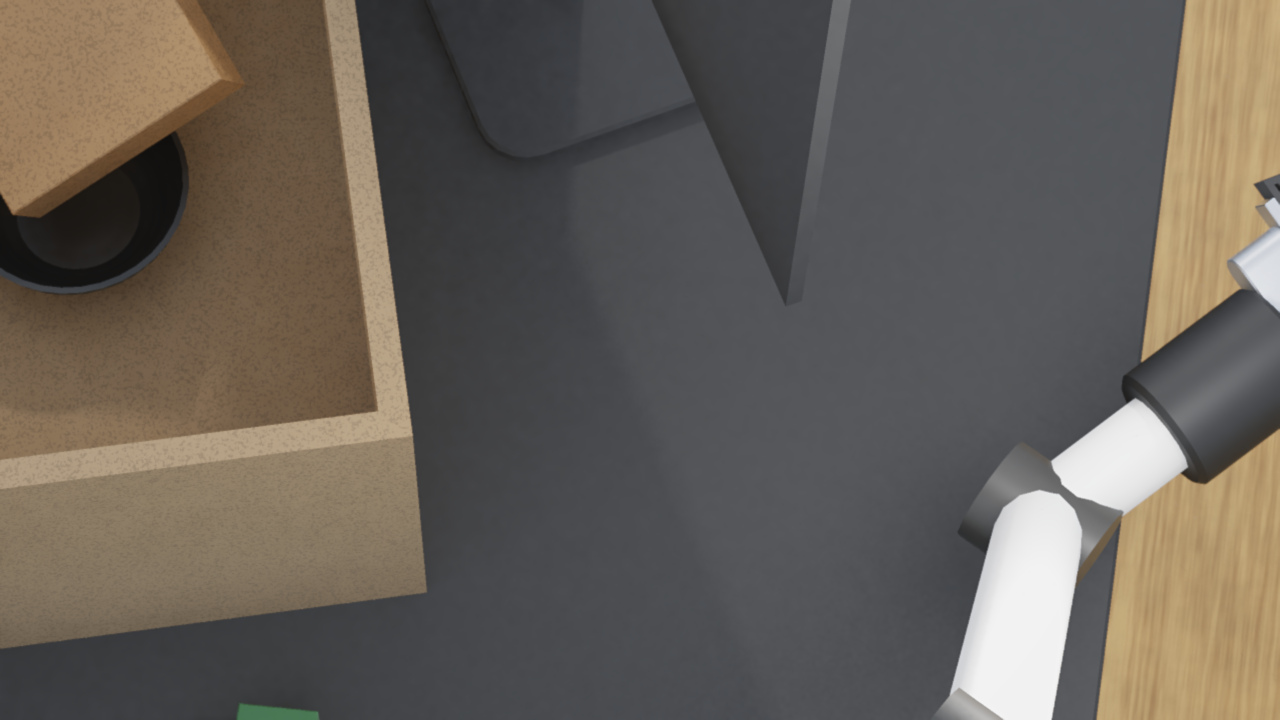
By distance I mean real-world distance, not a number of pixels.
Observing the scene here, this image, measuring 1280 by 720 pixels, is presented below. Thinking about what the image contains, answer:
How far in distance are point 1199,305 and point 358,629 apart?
1.240 m

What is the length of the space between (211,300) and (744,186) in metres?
0.302

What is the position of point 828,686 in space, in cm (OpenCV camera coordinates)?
(9.0, 15.7, 187.6)

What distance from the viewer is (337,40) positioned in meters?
1.751

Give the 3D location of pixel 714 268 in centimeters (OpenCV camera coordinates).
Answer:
(3.7, -4.6, 195.3)

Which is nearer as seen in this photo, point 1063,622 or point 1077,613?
point 1063,622

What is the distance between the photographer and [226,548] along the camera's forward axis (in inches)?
70.29

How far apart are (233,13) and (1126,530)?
3.664 feet

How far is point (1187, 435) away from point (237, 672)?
46.6 centimetres

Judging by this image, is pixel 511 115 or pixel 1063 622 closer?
pixel 1063 622

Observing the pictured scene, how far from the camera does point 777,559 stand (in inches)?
74.74

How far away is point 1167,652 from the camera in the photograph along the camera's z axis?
2873 mm

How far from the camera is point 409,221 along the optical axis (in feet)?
6.426

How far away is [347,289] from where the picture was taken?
1.941 m

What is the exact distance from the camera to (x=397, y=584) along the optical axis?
6.137 ft

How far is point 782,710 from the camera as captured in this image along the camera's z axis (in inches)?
73.66

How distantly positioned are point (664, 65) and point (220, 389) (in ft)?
0.919

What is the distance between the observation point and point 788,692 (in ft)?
6.149

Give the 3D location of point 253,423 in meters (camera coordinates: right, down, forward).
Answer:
(-0.189, 0.031, 1.915)

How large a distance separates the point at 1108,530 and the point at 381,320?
1.156ft
